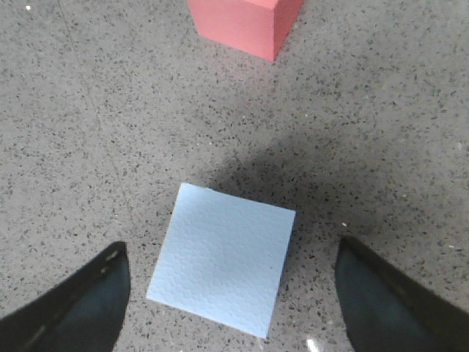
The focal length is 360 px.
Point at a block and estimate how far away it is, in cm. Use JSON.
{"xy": [251, 26], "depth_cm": 22.9}
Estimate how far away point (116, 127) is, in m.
0.262
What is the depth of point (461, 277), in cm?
21.6
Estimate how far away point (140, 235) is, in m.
0.242
